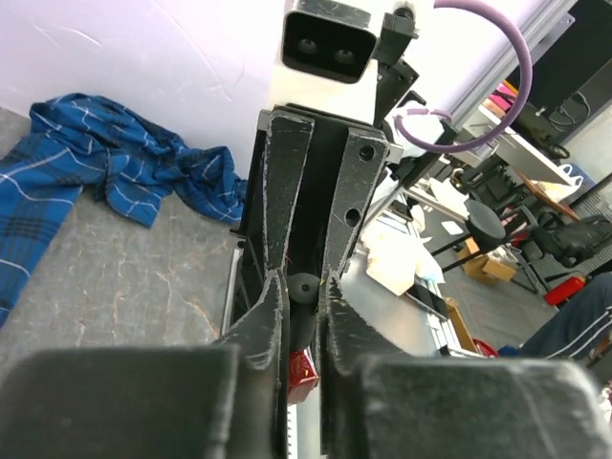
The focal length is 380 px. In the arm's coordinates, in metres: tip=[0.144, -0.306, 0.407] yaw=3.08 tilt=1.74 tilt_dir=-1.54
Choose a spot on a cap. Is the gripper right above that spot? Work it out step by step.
Cap: at (305, 287)
Going straight down, the gripper lands: below the image
Error right in the image ≈ -0.003 m
Error up in the image ≈ -0.008 m (measured in the arm's xy plane; from this camera angle, the point appears above the landing spot)
Image right, in the arm's axes = (cos(yaw), sin(yaw)) = (cos(3.08), sin(3.08)) = (-0.998, 0.062)
Image up, in the arm's axes = (-sin(yaw), cos(yaw)) = (-0.062, -0.998)
Move = error right · image right + error up · image up = -0.003 · (-0.998, 0.062) + (-0.008) · (-0.062, -0.998) = (0.003, 0.008) m
Target = tip + move = (0.144, -0.306) + (0.003, 0.008) = (0.147, -0.298) m
Distance to move = √(0.003² + 0.008²) = 0.009 m
Lined up (within 0.02 m)? 0.009 < 0.02, so yes
